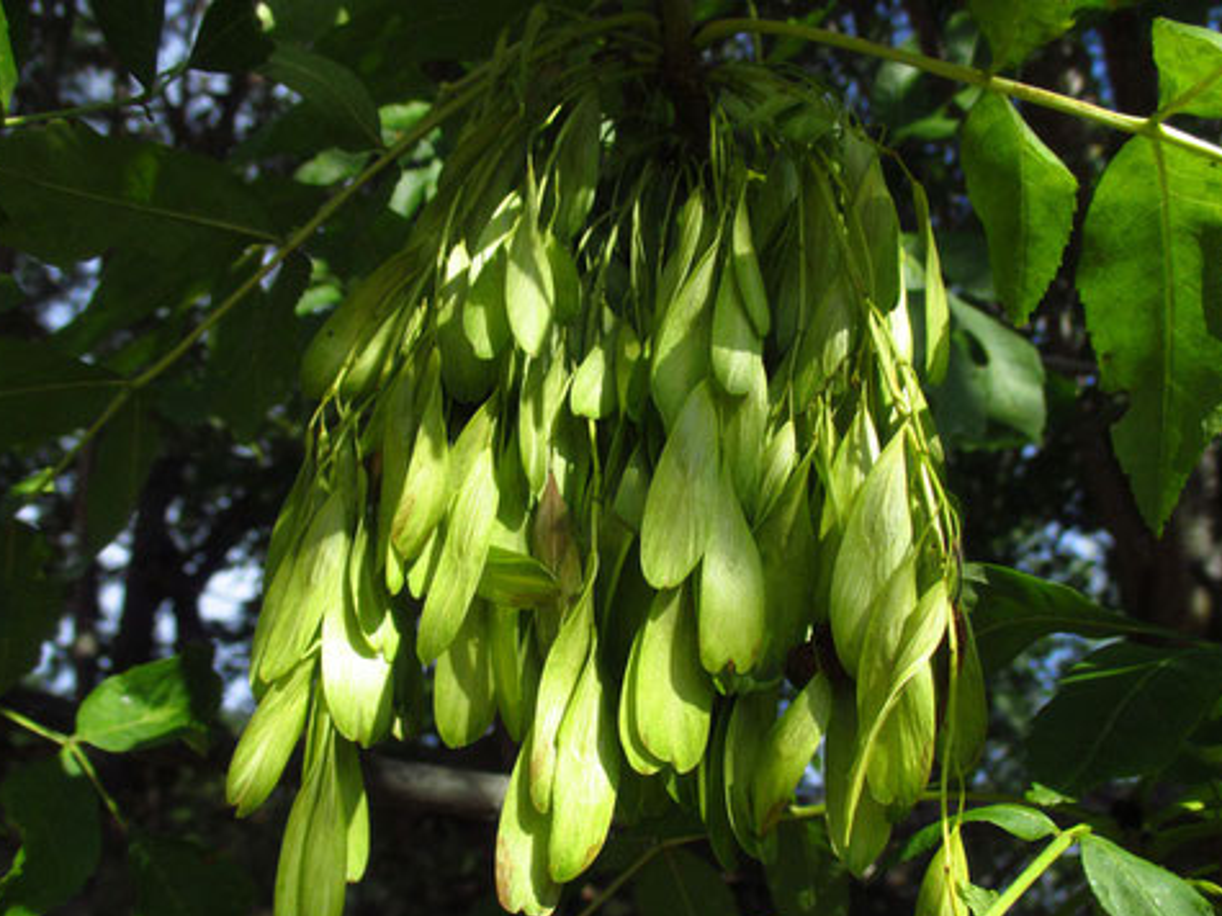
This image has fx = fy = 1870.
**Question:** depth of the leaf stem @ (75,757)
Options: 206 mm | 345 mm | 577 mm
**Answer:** 345 mm

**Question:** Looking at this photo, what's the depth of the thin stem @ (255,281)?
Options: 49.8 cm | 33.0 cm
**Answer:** 33.0 cm

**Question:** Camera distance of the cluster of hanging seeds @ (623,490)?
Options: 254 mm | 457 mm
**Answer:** 254 mm

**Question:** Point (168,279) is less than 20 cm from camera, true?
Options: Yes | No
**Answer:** No

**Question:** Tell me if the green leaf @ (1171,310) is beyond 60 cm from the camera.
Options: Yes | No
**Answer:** No

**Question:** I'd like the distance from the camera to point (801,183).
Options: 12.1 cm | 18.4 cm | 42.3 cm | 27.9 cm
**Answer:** 27.9 cm

